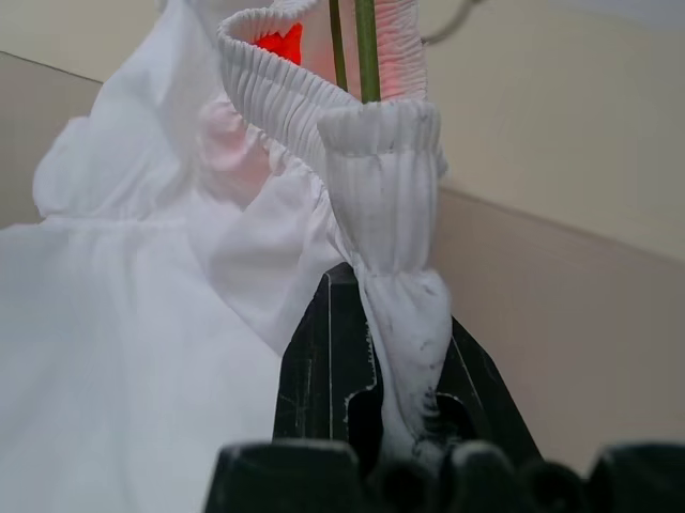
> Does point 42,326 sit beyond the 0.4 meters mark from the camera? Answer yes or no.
no
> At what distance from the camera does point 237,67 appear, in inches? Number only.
4.0
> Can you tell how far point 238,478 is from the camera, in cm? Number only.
4.7
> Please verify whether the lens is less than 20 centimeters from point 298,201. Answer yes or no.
yes
